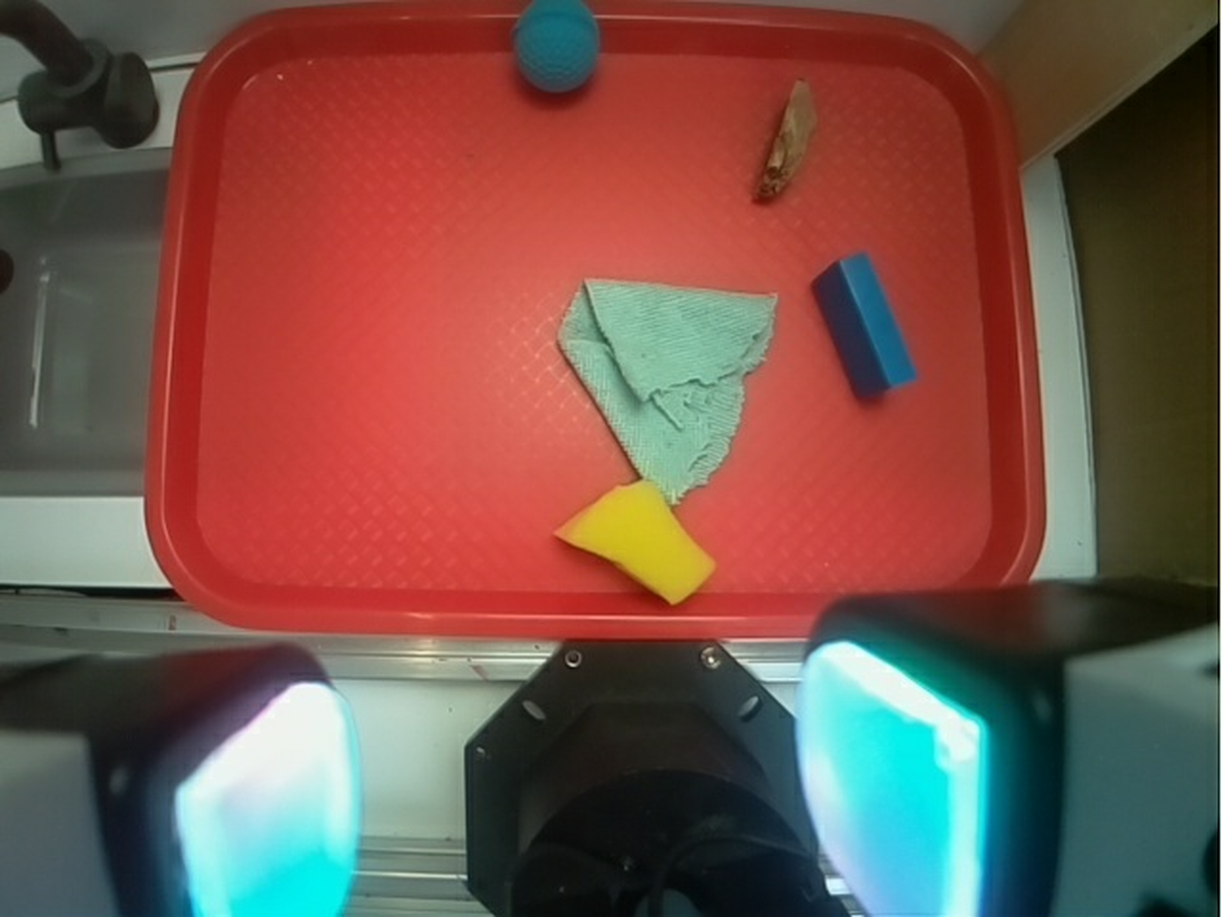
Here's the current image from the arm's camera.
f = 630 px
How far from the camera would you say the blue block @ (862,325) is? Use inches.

About 11.3 inches.

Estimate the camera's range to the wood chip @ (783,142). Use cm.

About 30.0 centimetres.

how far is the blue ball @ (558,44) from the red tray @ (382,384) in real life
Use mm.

About 183 millimetres.

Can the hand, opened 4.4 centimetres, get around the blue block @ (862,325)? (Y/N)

Y.

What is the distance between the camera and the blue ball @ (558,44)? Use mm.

About 291 millimetres.

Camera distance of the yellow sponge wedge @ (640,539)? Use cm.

About 28.2 centimetres.

